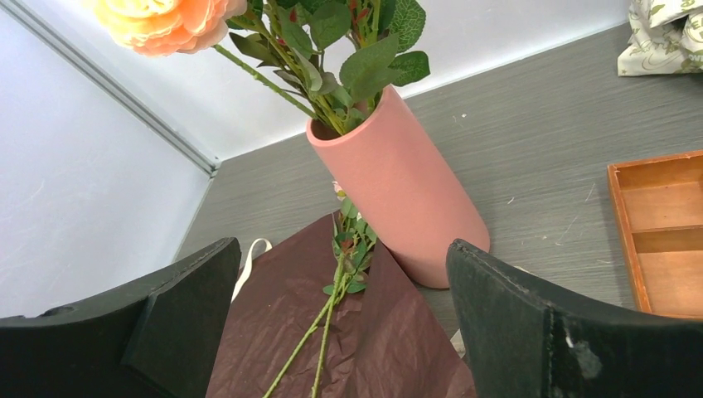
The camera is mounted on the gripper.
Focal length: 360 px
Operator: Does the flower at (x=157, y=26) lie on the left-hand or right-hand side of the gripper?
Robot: left
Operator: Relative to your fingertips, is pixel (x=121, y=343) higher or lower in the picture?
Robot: lower
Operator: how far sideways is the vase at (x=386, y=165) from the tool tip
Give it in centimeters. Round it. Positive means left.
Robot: -4
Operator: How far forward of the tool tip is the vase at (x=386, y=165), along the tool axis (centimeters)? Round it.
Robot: 14
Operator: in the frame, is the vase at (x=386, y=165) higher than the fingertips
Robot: yes
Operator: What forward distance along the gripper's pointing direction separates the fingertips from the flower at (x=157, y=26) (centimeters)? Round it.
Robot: 8
